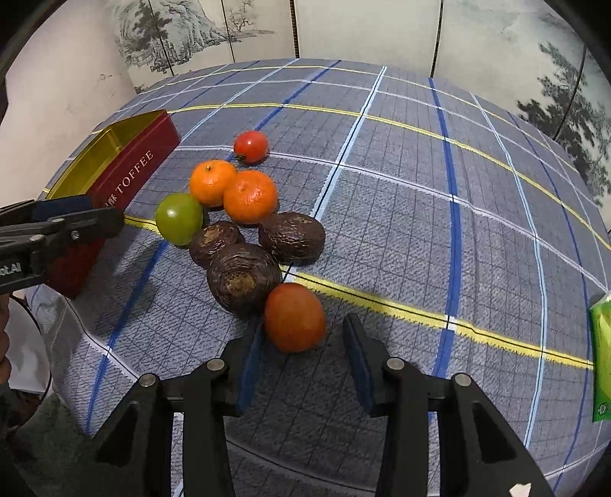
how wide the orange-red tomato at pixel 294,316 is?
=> Approximately 0.029 meters.
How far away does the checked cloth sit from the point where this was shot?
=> I'd say 0.171 meters.
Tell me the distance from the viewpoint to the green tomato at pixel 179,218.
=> It's 0.137 meters away.
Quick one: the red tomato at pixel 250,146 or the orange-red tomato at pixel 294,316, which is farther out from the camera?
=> The red tomato is further away.
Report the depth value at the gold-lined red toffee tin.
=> About 0.180 meters from the camera.
